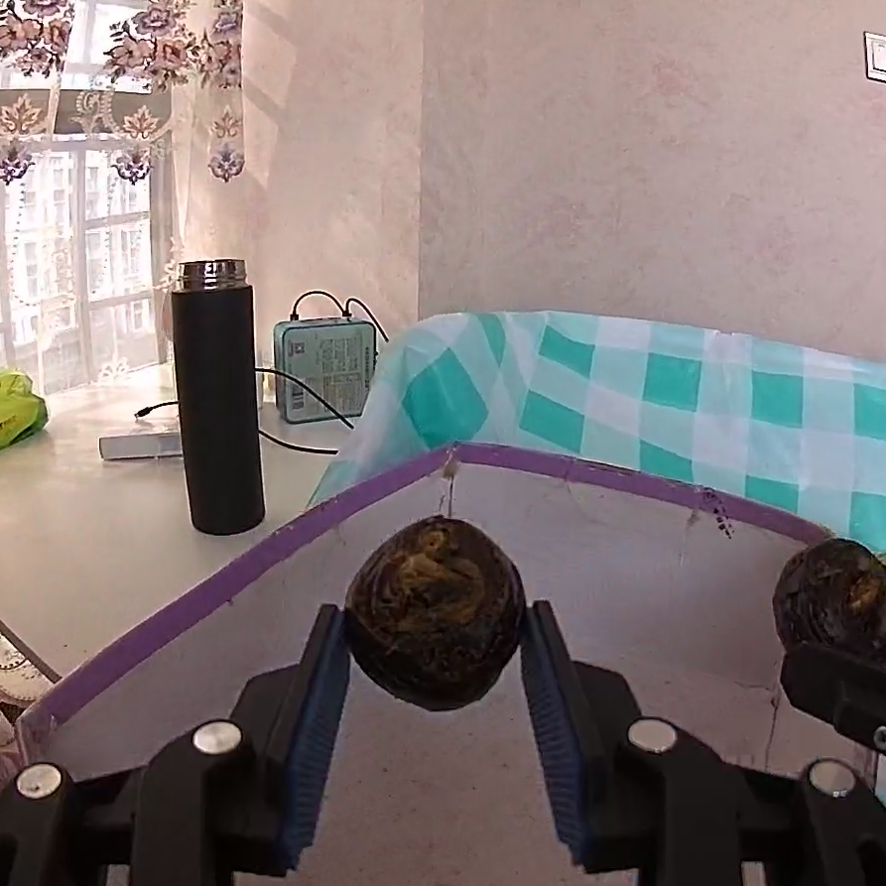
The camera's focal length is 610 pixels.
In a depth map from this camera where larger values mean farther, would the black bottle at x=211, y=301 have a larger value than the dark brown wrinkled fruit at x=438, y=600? yes
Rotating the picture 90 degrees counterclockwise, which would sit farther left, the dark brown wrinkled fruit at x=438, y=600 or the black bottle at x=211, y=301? the black bottle
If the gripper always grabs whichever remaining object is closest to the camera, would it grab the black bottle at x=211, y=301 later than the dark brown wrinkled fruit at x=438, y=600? yes
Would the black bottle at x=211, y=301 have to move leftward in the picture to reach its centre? no
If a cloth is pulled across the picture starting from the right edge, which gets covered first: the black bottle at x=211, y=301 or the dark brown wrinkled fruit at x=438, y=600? the dark brown wrinkled fruit
